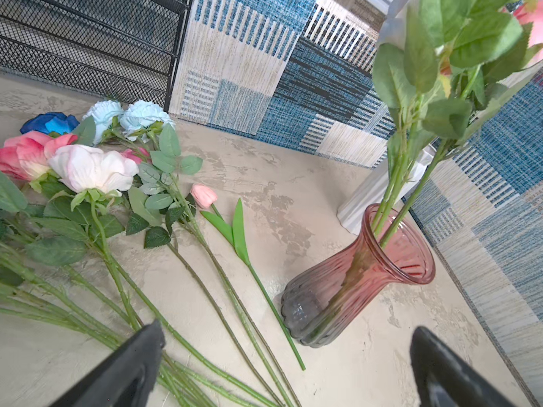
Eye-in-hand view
If the gripper were to line up with the loose flowers seen at column 94, row 169, would it shift left or right?
Options: right | left
left

Moving forward 300 mm along where it's aimed, does the hand stay short of the loose flowers seen at column 94, row 169?
Options: Yes | No
No

